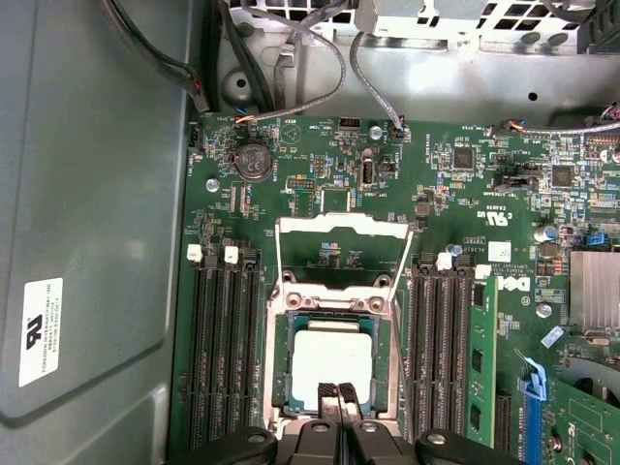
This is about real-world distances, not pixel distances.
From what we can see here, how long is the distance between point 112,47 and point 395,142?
15.0cm

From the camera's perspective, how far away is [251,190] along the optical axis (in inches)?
8.88

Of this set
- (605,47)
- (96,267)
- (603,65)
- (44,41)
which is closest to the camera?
(44,41)

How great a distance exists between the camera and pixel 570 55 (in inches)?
9.49

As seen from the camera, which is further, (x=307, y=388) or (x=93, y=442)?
(x=307, y=388)

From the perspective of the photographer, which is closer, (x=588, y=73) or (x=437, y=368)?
(x=437, y=368)

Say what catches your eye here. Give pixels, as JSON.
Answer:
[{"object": "cpu cover", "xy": [339, 226]}]

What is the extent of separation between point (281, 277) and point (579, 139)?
19.2cm

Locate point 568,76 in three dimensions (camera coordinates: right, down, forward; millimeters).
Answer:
(164, -102, 240)

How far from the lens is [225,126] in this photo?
0.749 feet

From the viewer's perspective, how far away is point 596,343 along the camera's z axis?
21.4 cm

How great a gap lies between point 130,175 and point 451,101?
194 millimetres

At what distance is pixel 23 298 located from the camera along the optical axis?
0.107 meters

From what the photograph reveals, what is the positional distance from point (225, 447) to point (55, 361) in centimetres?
6.9

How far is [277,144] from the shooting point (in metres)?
0.227

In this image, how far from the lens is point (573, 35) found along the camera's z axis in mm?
235

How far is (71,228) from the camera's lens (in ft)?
0.416

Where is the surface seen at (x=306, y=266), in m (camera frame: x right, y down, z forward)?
(-0.002, 0.017, 0.222)
